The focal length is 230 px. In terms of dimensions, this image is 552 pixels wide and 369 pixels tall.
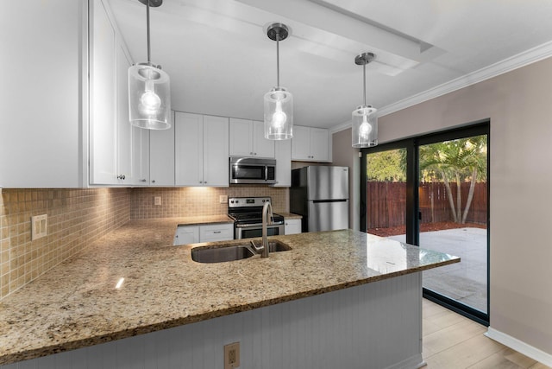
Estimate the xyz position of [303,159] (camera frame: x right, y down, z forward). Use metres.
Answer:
(0.47, -0.44, 4.03)

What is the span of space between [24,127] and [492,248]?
320 centimetres

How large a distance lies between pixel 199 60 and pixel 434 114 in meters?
2.48

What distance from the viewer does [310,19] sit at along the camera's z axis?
55.5 inches

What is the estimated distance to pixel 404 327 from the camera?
165 cm

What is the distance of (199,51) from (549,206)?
9.57 feet

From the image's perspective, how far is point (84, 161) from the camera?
103 cm

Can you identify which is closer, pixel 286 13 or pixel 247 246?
pixel 286 13

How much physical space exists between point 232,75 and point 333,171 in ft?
7.02

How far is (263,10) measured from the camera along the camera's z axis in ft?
4.31

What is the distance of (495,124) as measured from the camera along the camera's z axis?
2061 millimetres

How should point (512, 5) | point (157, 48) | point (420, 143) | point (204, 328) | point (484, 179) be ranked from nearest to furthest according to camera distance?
point (204, 328) → point (512, 5) → point (157, 48) → point (484, 179) → point (420, 143)

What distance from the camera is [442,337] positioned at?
210cm

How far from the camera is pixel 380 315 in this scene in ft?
5.12

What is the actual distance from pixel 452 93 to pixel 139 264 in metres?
3.12

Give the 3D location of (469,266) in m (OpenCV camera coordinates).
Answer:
(2.10, 0.89, 2.50)

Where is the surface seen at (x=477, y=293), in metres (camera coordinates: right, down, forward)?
(2.11, 1.14, 2.42)

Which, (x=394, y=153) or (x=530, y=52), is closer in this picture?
(x=530, y=52)

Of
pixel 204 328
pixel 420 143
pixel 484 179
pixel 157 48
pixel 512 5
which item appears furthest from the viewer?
pixel 420 143

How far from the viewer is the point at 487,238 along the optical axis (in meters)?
2.20

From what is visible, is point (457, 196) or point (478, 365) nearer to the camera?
point (478, 365)

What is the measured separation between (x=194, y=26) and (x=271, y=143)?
2314 mm

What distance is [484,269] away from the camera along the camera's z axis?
2346mm
